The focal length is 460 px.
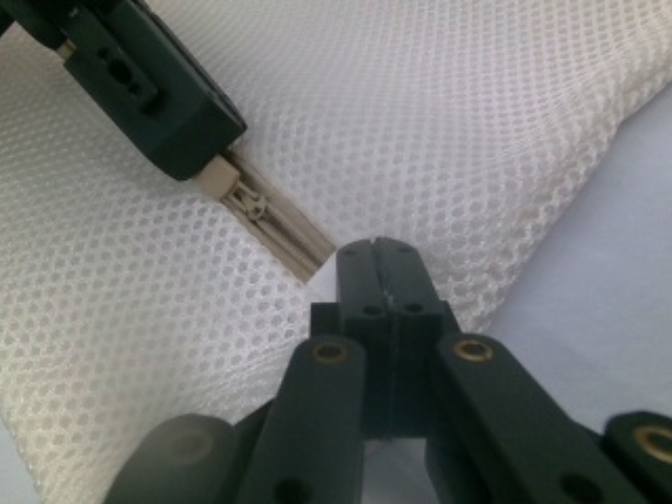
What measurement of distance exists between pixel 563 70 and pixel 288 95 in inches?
3.39

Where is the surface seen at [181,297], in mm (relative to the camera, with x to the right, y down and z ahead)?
(-33, 10, 99)

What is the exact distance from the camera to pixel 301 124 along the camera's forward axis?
0.136 meters

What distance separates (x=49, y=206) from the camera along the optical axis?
4.81 inches

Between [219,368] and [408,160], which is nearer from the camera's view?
[219,368]

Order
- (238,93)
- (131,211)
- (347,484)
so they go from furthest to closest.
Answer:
(238,93) > (131,211) > (347,484)

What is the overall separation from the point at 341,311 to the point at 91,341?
0.057 meters

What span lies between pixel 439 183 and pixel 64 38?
0.103m

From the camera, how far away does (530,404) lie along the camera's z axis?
57 mm

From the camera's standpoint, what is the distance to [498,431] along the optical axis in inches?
2.06

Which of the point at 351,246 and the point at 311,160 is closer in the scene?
the point at 351,246

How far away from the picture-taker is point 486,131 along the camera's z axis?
0.128 meters

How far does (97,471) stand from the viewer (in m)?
0.082

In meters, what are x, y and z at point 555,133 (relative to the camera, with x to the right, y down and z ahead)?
(0.051, -0.027, 0.105)

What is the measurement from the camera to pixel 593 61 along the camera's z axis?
14.0 cm

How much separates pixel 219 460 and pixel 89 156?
0.369 feet

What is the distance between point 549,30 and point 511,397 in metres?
0.142

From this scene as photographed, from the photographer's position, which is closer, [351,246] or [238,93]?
[351,246]

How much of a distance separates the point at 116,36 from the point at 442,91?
9.4 centimetres

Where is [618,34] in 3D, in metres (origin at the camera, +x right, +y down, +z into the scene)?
(0.089, -0.069, 0.144)

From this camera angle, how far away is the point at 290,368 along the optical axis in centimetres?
6.4

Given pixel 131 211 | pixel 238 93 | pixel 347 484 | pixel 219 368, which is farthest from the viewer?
pixel 238 93

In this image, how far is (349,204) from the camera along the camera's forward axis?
0.374 ft
